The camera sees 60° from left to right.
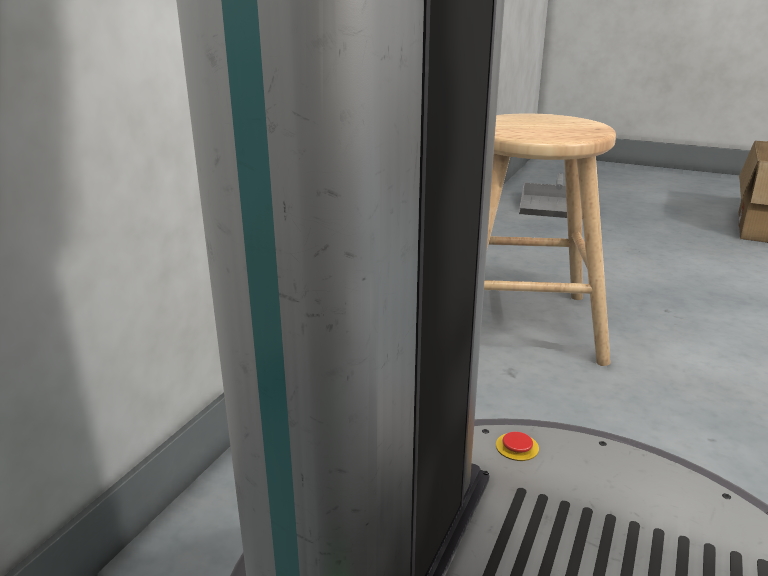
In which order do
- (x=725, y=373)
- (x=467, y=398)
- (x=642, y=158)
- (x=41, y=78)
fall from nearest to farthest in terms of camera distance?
(x=467, y=398)
(x=41, y=78)
(x=725, y=373)
(x=642, y=158)

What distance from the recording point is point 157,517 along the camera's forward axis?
985 millimetres

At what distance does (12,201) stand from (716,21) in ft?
8.487

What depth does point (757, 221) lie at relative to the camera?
197.3 centimetres

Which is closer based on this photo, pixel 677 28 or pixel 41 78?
pixel 41 78

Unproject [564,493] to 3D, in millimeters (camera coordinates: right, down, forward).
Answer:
(184, 210, 680)

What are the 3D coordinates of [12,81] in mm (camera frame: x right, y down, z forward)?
(-373, -207, 669)

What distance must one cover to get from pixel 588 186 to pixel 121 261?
2.794ft

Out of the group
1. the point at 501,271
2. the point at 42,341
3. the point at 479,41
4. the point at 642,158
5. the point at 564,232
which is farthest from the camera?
the point at 642,158

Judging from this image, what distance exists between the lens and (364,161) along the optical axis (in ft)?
1.058

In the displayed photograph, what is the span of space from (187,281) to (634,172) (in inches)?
86.53

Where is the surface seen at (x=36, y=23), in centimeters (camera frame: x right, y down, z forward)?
(-35.5, -27.1, 68.2)

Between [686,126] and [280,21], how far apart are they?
2741 mm

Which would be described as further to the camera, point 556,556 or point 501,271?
point 501,271

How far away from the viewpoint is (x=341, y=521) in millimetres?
410

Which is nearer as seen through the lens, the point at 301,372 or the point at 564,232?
the point at 301,372

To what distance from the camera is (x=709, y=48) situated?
253.1cm

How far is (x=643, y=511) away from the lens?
65.7cm

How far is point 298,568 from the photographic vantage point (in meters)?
0.437

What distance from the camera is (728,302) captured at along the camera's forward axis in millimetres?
1627

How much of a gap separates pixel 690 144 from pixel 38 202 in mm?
2588

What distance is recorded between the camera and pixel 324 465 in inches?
15.40

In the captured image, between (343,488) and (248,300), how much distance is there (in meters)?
0.129
